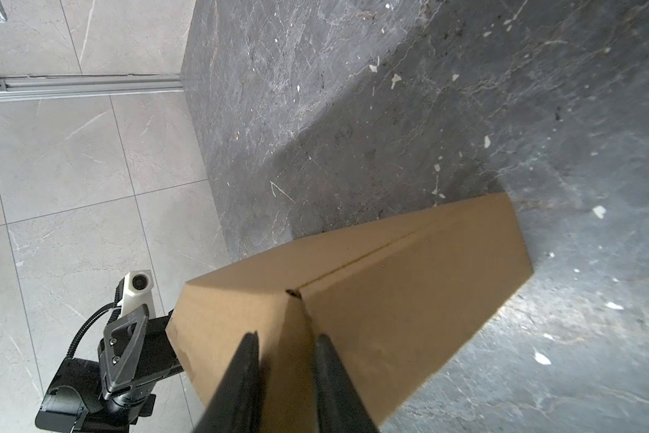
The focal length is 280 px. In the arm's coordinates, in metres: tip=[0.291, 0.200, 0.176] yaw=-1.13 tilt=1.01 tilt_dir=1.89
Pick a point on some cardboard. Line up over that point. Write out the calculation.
Cardboard: pixel (397, 284)
Where the gripper would land: (300, 339)
Gap right in the image ≈ 0.004 m
Gap up in the image ≈ 0.003 m
Image right, in the arm's axes = (cos(yaw), sin(yaw)) = (cos(-1.13), sin(-1.13)) = (0.427, -0.904)
Image up, in the arm's axes = (-sin(yaw), cos(yaw)) = (0.904, 0.427)
Move = gap right × image right + gap up × image up = 0.004 × (0.427, -0.904) + 0.003 × (0.904, 0.427) = (0.004, -0.002) m
New position = tip + move = (0.291, 0.200) + (0.004, -0.002) = (0.295, 0.198) m
Length of the move = √(0.004² + (-0.002)²) = 0.004 m
Lined up already (within 0.02 m)? 0.004 < 0.02, so yes
